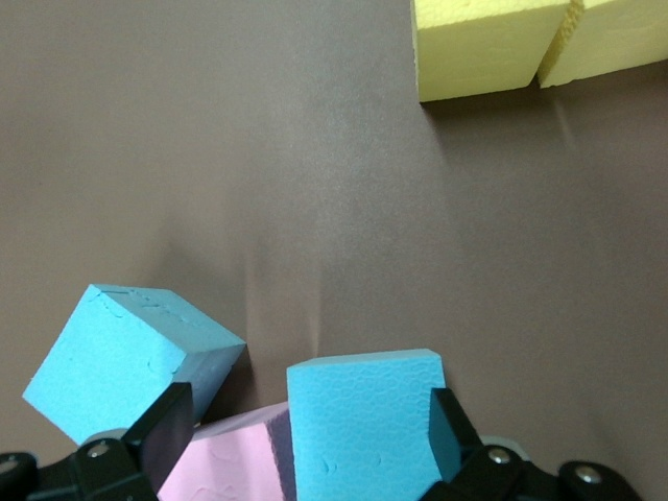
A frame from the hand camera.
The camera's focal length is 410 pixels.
If the arm carries something sideways from the pink block located at column 237, row 458 to the sky blue block located at column 128, row 341, which direction does it move across the picture, right or left?
=> left
From the viewpoint of someone looking back toward the camera, is the pink block located at column 237, row 458 left of the sky blue block located at column 128, row 341?
=> yes
Treating the picture as a map oriented with north at the top, which is further south: the sky blue block located at column 128, row 341 or the pink block located at column 237, row 458?
=> the pink block
